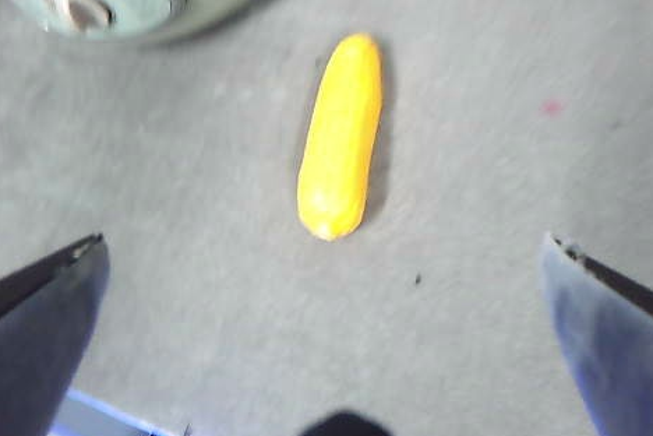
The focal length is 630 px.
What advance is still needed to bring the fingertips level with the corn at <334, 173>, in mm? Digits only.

228

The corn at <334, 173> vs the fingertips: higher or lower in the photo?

higher

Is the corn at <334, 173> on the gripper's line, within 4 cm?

no

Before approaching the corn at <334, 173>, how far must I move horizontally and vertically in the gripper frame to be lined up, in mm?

3 to the left; 84 down

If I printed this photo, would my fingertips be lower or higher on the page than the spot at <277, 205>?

lower

